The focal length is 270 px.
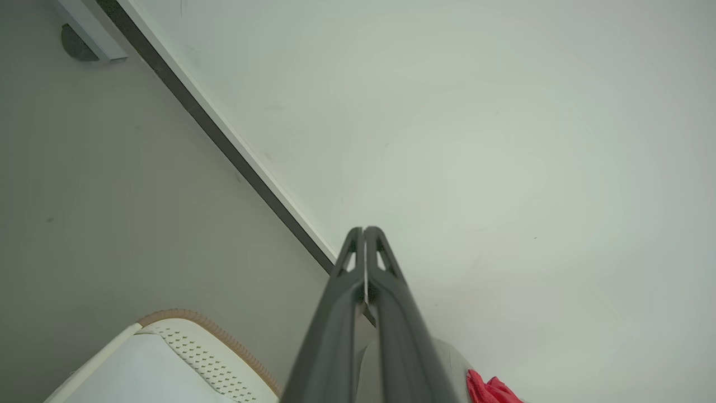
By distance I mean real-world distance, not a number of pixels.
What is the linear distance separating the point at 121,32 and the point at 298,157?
1.488 feet

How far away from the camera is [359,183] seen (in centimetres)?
68.5

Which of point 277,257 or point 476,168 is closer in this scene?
point 476,168

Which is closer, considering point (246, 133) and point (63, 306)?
point (63, 306)

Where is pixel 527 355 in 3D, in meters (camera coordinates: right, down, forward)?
(0.614, 0.512, 0.965)

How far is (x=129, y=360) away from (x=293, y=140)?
50.0 cm

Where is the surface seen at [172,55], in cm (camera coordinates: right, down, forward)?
(-40.4, -34.4, 57.0)

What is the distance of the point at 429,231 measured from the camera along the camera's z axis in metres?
0.733

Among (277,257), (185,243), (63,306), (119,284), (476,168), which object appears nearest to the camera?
(63,306)

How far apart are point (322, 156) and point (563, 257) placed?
686 millimetres

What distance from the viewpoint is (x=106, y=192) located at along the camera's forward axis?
1.437 feet

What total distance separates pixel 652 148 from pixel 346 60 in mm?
659

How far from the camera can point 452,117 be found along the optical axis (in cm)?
56.7

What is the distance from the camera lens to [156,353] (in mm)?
363

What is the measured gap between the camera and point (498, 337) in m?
0.933

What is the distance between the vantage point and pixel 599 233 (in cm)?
66.2

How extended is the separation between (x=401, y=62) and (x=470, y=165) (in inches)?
10.51

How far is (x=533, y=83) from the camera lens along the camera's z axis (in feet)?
1.676

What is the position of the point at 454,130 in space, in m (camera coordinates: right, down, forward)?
(0.206, -0.179, 0.581)

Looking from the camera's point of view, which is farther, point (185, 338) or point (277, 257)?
point (277, 257)

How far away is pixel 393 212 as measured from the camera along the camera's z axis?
2.361 ft

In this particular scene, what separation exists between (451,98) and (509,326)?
77.1 centimetres

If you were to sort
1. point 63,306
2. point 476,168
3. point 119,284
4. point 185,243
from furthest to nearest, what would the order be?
point 476,168
point 185,243
point 119,284
point 63,306
